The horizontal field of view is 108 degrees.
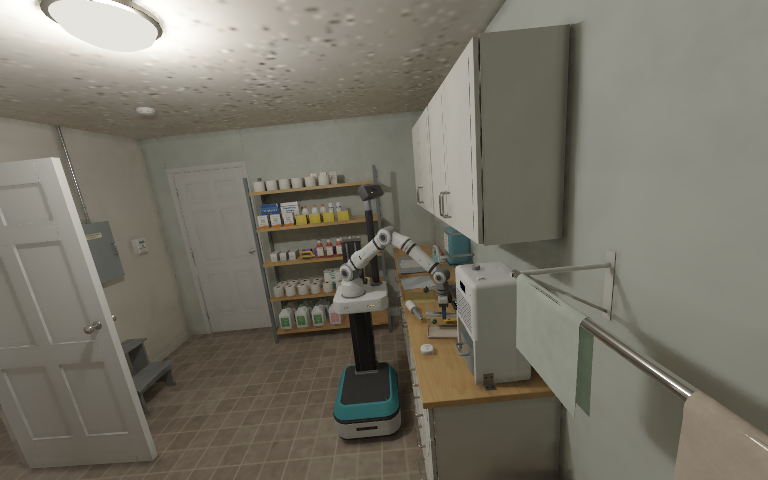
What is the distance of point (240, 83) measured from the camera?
1.810 metres

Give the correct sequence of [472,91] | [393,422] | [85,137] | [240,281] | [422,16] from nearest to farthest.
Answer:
[472,91]
[422,16]
[393,422]
[85,137]
[240,281]

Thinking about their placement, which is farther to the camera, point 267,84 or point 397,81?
point 397,81

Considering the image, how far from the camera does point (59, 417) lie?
6.121 ft

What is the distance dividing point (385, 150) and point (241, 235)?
6.450ft

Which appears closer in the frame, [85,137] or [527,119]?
[527,119]

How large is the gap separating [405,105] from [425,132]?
4.064 feet

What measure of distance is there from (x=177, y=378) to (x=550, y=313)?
3.439 meters

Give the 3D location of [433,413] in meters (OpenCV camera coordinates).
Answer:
(0.190, 0.666, 1.087)

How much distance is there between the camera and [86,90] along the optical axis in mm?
1679

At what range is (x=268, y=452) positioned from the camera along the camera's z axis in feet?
6.219

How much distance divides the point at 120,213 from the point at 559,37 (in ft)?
12.170

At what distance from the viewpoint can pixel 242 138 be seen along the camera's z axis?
3.118m

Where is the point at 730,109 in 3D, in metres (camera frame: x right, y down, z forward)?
(0.591, -0.223, 0.483)

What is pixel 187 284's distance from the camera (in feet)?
11.367

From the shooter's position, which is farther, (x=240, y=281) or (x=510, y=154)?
(x=240, y=281)

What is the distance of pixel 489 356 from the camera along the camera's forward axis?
42.83 inches

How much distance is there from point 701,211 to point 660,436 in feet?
1.785

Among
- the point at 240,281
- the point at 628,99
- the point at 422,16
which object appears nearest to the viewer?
the point at 628,99

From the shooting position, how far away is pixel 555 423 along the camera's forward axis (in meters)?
1.099

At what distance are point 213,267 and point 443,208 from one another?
3.203 m

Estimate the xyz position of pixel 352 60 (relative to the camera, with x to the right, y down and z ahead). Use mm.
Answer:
(-182, -1037, 1635)

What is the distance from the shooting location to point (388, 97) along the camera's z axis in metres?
2.463
